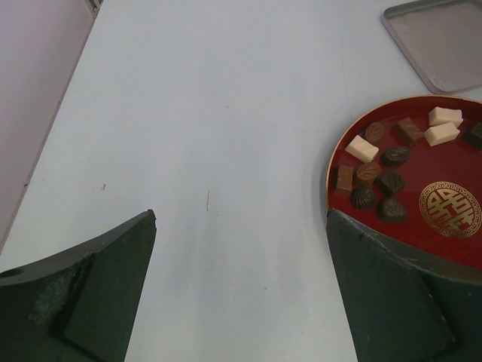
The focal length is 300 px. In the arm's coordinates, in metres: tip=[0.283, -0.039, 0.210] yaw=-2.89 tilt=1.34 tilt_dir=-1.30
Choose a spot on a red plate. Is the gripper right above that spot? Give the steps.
Red plate: at (442, 173)
Going straight down, the gripper lands at: (250, 278)
Offset right in the image ≈ 0.241 m
Offset up in the image ≈ 0.122 m
Image right, in the arm's axes = (cos(yaw), sin(yaw)) = (cos(-2.89), sin(-2.89)) = (-0.969, -0.249)
Image up, in the arm's axes = (-sin(yaw), cos(yaw)) = (0.249, -0.969)
Move = offset right * image right + offset up * image up = 0.241 * (-0.969, -0.249) + 0.122 * (0.249, -0.969) = (-0.203, -0.178) m
Target = tip + move = (0.283, -0.039) + (-0.203, -0.178) = (0.080, -0.217) m
Length of the move = sqrt((-0.203)^2 + (-0.178)^2) = 0.270 m
Lined up (within 0.02 m)? 0.270 >= 0.02, so no
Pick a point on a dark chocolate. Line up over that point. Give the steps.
Dark chocolate: at (395, 154)
Going straight down, the gripper lands at: (250, 278)
Offset right in the image ≈ 0.182 m
Offset up in the image ≈ 0.142 m
Image right, in the arm's axes = (cos(yaw), sin(yaw)) = (cos(-2.89), sin(-2.89)) = (-0.969, -0.249)
Image up, in the arm's axes = (-sin(yaw), cos(yaw)) = (0.249, -0.969)
Move = offset right * image right + offset up * image up = 0.182 * (-0.969, -0.249) + 0.142 * (0.249, -0.969) = (-0.141, -0.183) m
Target = tip + move = (0.283, -0.039) + (-0.141, -0.183) = (0.142, -0.222) m
Length of the move = sqrt((-0.141)^2 + (-0.183)^2) = 0.231 m
Lined up already (within 0.02 m)? 0.231 >= 0.02, so no
